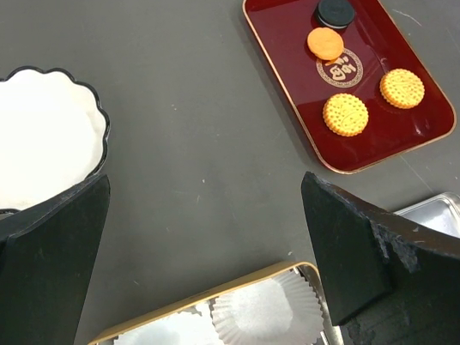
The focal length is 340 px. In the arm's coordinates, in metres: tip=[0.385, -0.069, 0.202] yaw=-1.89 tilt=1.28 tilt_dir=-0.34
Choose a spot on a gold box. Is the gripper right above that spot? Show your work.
Gold box: pixel (206, 309)
Spot straight below the gripper: (195, 237)
Offset right in the picture ~ 0.010 m
Offset up in the picture ~ -0.061 m
Picture right, in the arm's axes = (cos(yaw), sin(yaw)) = (cos(-1.89), sin(-1.89)) = (-0.314, -0.949)
Picture up, in the arm's axes = (-sin(yaw), cos(yaw)) = (0.949, -0.314)
Move = offset right * picture right + offset up * picture up = 0.010 * (-0.314, -0.949) + (-0.061) * (0.949, -0.314) = (-0.061, 0.010) m
Target = tip + move = (0.385, -0.069) + (-0.061, 0.010) = (0.324, -0.059) m
Length of the move = sqrt((-0.061)**2 + 0.010**2) = 0.062 m
Lined up (within 0.02 m)? 0.062 >= 0.02, so no
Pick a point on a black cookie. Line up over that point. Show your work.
Black cookie: pixel (335, 10)
Spot straight below the gripper: (195, 237)
Offset right in the picture ~ 0.166 m
Offset up in the picture ~ 0.260 m
Picture right, in the arm's axes = (cos(yaw), sin(yaw)) = (cos(-1.89), sin(-1.89)) = (-0.314, -0.949)
Picture up, in the arm's axes = (-sin(yaw), cos(yaw)) = (0.949, -0.314)
Move = offset right * picture right + offset up * picture up = 0.166 * (-0.314, -0.949) + 0.260 * (0.949, -0.314) = (0.195, -0.239) m
Target = tip + move = (0.385, -0.069) + (0.195, -0.239) = (0.580, -0.308) m
Length of the move = sqrt(0.195**2 + (-0.239)**2) = 0.308 m
Lined up already (within 0.02 m)? 0.308 >= 0.02, so no
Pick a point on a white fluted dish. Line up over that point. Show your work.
White fluted dish: pixel (27, 140)
Spot straight below the gripper: (195, 237)
Offset right in the picture ~ -0.163 m
Offset up in the picture ~ 0.085 m
Picture right, in the arm's axes = (cos(yaw), sin(yaw)) = (cos(-1.89), sin(-1.89)) = (-0.314, -0.949)
Picture up, in the arm's axes = (-sin(yaw), cos(yaw)) = (0.949, -0.314)
Move = offset right * picture right + offset up * picture up = -0.163 * (-0.314, -0.949) + 0.085 * (0.949, -0.314) = (0.132, 0.128) m
Target = tip + move = (0.385, -0.069) + (0.132, 0.128) = (0.517, 0.059) m
Length of the move = sqrt(0.132**2 + 0.128**2) = 0.184 m
Lined up already (within 0.02 m)? 0.184 >= 0.02, so no
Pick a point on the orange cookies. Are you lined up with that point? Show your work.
Orange cookies: pixel (345, 113)
Spot straight below the gripper: (195, 237)
Offset right in the picture ~ 0.158 m
Offset up in the picture ~ 0.125 m
Picture right, in the arm's axes = (cos(yaw), sin(yaw)) = (cos(-1.89), sin(-1.89)) = (-0.314, -0.949)
Picture up, in the arm's axes = (-sin(yaw), cos(yaw)) = (0.949, -0.314)
Move = offset right * picture right + offset up * picture up = 0.158 * (-0.314, -0.949) + 0.125 * (0.949, -0.314) = (0.069, -0.189) m
Target = tip + move = (0.385, -0.069) + (0.069, -0.189) = (0.454, -0.258) m
Length of the move = sqrt(0.069**2 + (-0.189)**2) = 0.201 m
Lined up (within 0.02 m)? 0.201 >= 0.02, so no
